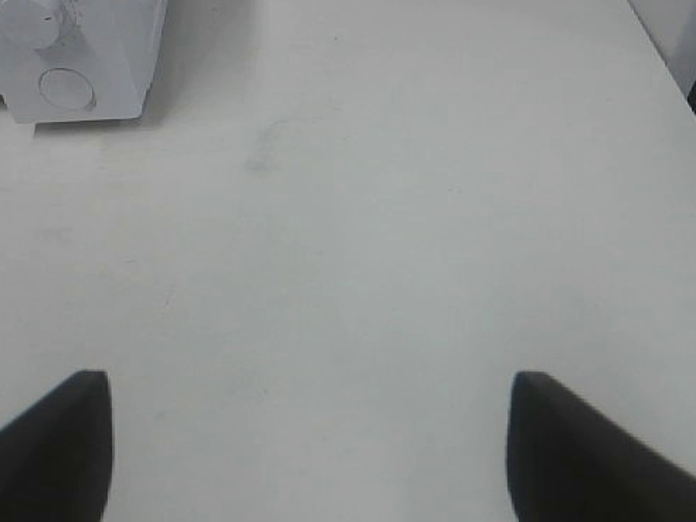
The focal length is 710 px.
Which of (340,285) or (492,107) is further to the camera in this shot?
(492,107)

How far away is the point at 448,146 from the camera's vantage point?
509 millimetres

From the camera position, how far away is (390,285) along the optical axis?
1.415ft

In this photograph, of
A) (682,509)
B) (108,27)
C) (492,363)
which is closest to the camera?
(682,509)

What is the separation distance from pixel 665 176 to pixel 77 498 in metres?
0.472

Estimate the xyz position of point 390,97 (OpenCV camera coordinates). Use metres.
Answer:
(0.033, -0.126, 0.545)

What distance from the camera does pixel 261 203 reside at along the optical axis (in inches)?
18.72

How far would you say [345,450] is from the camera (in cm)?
36.7

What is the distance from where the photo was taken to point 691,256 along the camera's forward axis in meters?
0.446

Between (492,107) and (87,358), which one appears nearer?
(87,358)

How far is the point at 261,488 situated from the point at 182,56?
37.5cm

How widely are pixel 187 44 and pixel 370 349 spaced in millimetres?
334

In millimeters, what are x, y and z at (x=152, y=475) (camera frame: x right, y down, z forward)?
(-99, 108, 359)

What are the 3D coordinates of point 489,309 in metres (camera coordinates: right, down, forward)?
(0.083, 0.028, 0.420)

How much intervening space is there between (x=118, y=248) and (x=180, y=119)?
0.129 metres

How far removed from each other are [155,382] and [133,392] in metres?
0.012

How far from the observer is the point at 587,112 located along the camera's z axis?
53.2 cm

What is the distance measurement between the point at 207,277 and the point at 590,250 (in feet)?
0.780

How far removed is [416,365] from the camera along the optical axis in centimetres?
39.7

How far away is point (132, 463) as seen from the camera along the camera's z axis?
36.3cm

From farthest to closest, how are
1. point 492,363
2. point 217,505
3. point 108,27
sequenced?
point 108,27 > point 492,363 > point 217,505

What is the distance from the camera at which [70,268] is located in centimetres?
44.2
